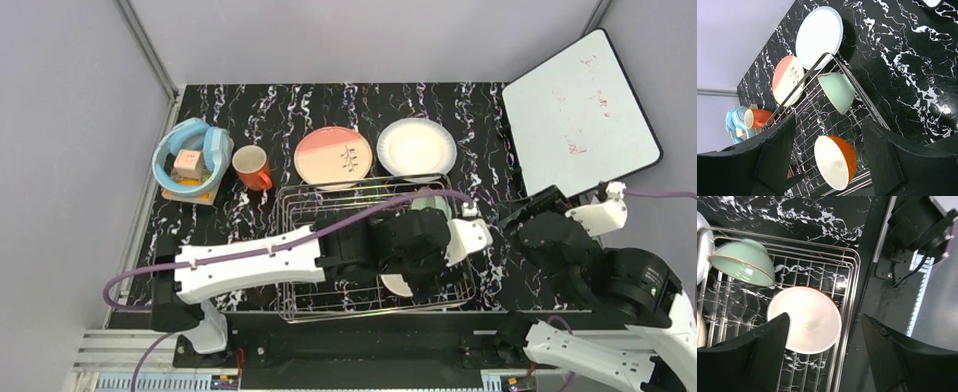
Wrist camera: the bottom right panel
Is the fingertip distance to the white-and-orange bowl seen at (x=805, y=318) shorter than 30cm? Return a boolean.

True

